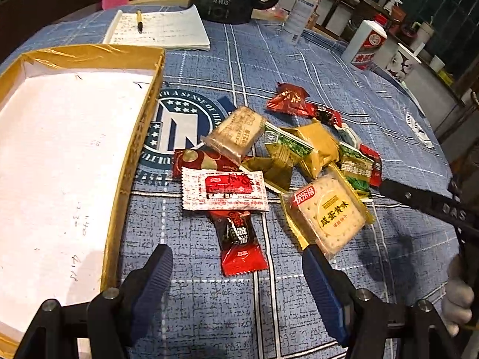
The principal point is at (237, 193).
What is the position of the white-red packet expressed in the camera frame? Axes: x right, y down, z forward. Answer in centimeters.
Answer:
(-2.4, -0.1, 18.2)
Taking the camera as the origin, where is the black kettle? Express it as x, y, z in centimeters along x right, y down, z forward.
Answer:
(-4.1, -38.9, 36.2)
